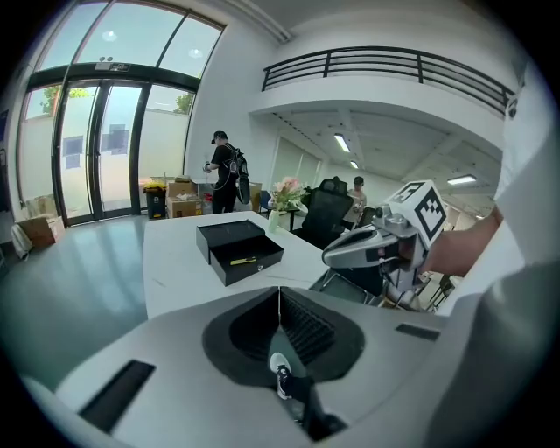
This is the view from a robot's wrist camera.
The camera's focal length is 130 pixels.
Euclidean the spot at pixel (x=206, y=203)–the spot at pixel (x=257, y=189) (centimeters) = 174
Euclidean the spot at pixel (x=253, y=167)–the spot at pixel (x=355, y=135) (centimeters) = 278
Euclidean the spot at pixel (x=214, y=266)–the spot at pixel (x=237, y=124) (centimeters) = 323
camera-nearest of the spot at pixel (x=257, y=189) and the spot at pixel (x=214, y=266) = spot at pixel (x=214, y=266)
